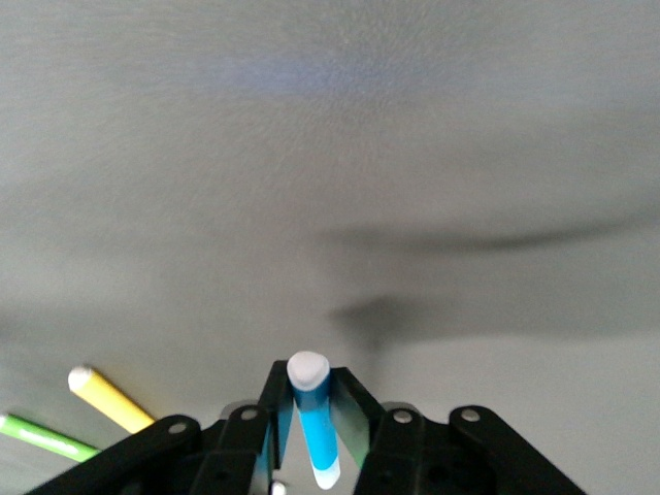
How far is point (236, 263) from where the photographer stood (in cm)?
16.4

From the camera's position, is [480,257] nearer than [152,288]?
Yes

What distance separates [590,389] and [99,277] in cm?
23.6

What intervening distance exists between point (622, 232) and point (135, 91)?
153mm

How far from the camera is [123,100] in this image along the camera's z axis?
0.393 feet

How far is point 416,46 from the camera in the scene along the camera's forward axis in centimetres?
9.6

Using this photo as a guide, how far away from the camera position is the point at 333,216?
5.41 inches

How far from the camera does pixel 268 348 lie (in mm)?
206

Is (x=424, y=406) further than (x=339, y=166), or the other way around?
(x=424, y=406)

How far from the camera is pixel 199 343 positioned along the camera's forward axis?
21.7 cm

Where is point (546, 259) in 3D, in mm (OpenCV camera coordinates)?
(72, 4, 134)

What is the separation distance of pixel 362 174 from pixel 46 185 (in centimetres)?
12.2

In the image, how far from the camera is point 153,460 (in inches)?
3.86

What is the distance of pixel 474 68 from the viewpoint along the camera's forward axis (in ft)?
0.318

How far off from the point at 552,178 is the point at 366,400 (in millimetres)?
86

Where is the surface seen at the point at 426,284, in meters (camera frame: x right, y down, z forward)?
(0.036, 0.013, 0.153)

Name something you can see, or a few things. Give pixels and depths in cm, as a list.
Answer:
- blue marker (318, 418): 14.7 cm

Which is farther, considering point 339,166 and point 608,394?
point 608,394
